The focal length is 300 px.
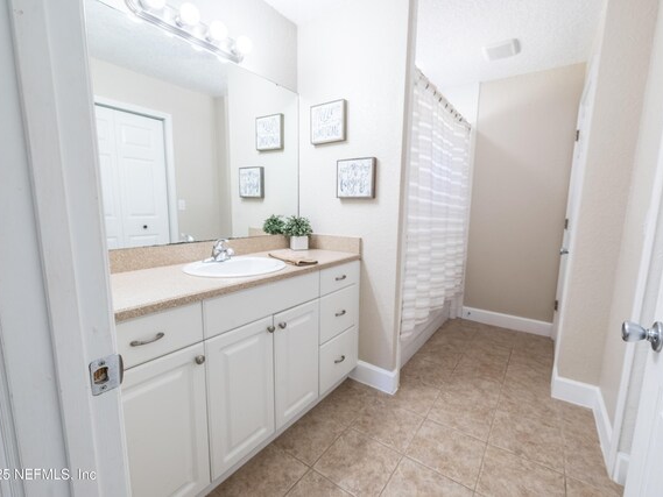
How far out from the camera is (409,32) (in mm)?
1576

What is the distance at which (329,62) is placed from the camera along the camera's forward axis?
188 centimetres

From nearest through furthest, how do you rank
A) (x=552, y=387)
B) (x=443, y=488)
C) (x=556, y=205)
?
(x=443, y=488) < (x=552, y=387) < (x=556, y=205)

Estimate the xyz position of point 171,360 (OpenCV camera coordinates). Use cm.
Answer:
(-51, 36, 98)

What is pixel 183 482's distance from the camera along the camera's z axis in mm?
1062

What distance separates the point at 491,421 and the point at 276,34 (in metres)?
2.59

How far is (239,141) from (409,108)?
1004mm

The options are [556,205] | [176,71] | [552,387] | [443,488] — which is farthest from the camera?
[556,205]

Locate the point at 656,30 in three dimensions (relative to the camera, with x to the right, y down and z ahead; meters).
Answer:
(1.48, -0.99, 1.32)

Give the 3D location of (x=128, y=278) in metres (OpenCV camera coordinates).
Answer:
(-0.80, 0.12, 1.22)

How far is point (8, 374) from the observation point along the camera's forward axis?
0.36m

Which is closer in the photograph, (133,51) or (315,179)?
(133,51)

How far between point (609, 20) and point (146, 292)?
2405 mm

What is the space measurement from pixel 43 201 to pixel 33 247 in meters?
0.06

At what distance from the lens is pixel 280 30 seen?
6.22ft

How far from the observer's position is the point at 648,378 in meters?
0.67

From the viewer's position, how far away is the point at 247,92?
1.80 metres

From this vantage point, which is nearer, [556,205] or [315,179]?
[315,179]

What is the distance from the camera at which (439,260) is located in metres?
2.28

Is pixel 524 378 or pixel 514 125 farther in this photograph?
pixel 514 125

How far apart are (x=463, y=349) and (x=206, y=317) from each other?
6.94ft

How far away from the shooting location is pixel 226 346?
45.3 inches

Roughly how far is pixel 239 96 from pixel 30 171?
1625 millimetres
